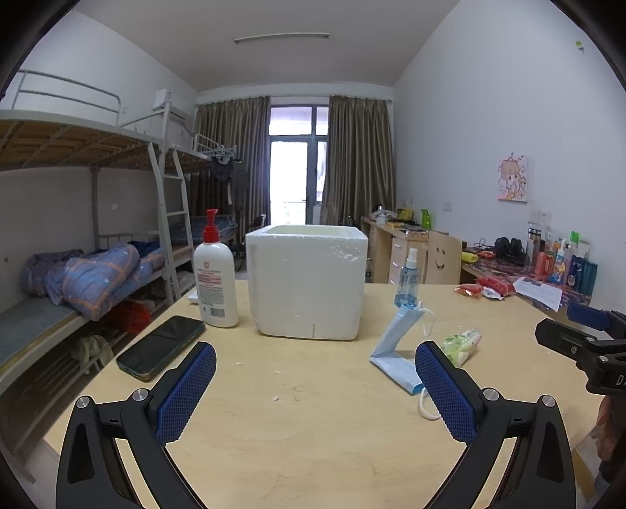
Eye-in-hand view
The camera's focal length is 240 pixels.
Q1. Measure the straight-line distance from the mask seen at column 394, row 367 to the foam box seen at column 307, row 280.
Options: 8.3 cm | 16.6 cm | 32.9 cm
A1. 16.6 cm

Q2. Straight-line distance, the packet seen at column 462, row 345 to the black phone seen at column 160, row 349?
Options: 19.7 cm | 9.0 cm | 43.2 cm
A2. 43.2 cm

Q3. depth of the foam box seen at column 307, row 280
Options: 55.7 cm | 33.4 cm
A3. 33.4 cm

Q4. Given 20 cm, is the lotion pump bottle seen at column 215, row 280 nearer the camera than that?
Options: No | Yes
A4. No

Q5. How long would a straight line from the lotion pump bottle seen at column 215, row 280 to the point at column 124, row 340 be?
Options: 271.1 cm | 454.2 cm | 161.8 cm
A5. 161.8 cm

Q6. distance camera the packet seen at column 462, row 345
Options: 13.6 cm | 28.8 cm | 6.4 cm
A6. 28.8 cm

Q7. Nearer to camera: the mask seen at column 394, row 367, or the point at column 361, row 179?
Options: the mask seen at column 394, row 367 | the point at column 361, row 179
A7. the mask seen at column 394, row 367

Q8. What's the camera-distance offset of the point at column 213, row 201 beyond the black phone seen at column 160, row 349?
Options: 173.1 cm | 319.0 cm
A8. 319.0 cm

